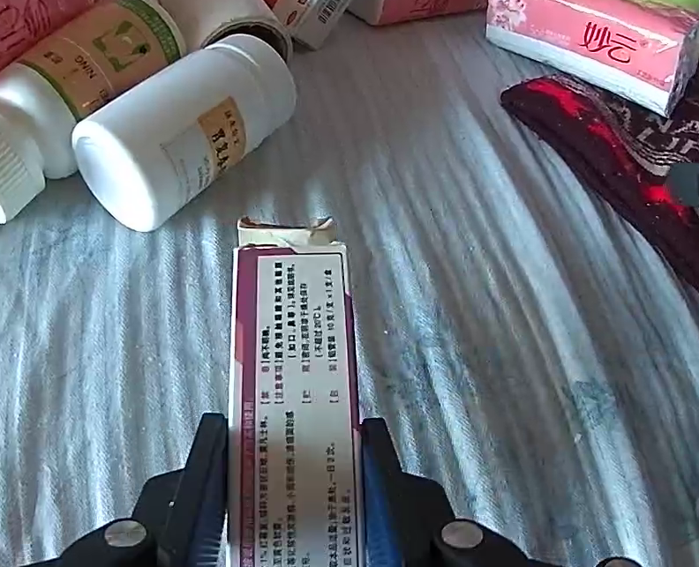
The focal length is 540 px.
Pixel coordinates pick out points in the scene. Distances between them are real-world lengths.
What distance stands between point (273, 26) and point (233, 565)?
198 millimetres

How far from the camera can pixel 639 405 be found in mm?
178

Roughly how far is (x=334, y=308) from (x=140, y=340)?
7.4 centimetres

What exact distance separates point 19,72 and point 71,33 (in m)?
0.027

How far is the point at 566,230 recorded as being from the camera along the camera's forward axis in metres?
0.219

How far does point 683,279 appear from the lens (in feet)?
0.715

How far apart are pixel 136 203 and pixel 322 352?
0.090 m

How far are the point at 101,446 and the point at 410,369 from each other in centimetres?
9.9

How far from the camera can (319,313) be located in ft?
0.404

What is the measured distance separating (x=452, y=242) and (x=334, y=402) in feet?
0.356

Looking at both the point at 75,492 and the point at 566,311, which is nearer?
the point at 75,492

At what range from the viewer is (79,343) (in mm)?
158

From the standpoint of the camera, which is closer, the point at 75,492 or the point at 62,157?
the point at 75,492

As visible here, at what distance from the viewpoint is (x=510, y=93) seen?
256 mm

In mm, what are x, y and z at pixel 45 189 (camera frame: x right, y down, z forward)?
(-120, -39, 189)

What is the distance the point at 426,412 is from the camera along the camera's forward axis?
6.51 inches

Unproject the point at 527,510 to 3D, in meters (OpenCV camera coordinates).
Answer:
(0.057, 0.069, 0.152)

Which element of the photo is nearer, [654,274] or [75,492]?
[75,492]

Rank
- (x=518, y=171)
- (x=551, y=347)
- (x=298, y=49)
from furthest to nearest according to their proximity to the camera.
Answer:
(x=298, y=49) → (x=518, y=171) → (x=551, y=347)

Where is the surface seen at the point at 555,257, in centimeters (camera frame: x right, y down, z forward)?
(8.4, -1.0, 20.9)

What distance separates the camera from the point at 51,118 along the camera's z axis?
0.160 m

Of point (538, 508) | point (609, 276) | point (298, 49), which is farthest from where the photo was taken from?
point (298, 49)

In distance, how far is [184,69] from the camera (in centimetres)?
17.3
